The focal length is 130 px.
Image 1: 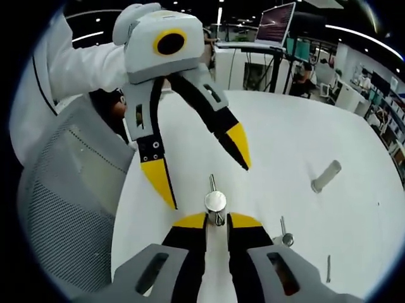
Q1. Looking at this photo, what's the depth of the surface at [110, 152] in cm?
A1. 19.7 centimeters

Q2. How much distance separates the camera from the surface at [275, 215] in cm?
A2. 15.8 centimeters

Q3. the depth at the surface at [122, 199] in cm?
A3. 17.5 centimeters

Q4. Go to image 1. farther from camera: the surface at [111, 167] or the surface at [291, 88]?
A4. The surface at [291, 88]

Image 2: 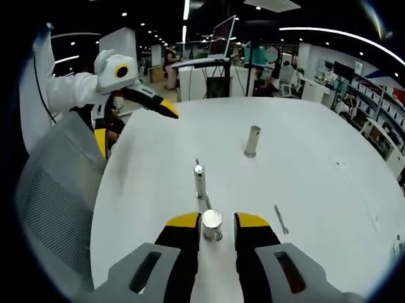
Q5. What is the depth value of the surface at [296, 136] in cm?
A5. 33.8 centimeters

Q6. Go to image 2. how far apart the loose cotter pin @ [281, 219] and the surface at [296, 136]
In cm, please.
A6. 26.9 centimeters

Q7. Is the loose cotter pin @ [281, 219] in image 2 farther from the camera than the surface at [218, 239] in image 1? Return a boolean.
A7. True

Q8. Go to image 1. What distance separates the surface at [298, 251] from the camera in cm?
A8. 11.7 centimeters

